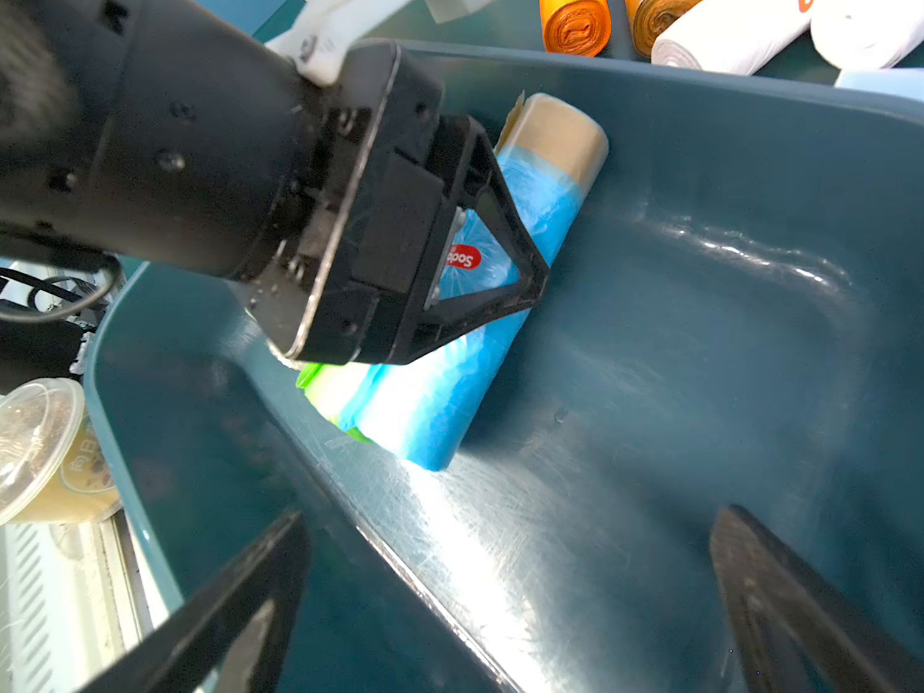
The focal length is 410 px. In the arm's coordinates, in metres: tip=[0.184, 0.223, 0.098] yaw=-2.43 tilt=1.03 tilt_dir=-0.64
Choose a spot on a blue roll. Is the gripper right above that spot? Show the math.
Blue roll: pixel (447, 390)
Spot straight below the gripper: (580, 554)
Gap right in the picture: about -0.041 m
Gap up in the picture: about 0.054 m
Picture right, in the arm's axes = (cos(yaw), sin(yaw)) = (cos(-2.43), sin(-2.43)) = (-0.757, -0.653)
Picture up, in the arm's axes = (-sin(yaw), cos(yaw)) = (0.653, -0.757)
Move = gap right * picture right + gap up * picture up = -0.041 * (-0.757, -0.653) + 0.054 * (0.653, -0.757) = (0.066, -0.014) m
Target = tip + move = (0.184, 0.223) + (0.066, -0.014) = (0.250, 0.209) m
Length of the move = sqrt(0.066^2 + (-0.014)^2) = 0.067 m
Lined up (within 0.02 m)? 0.067 >= 0.02, so no
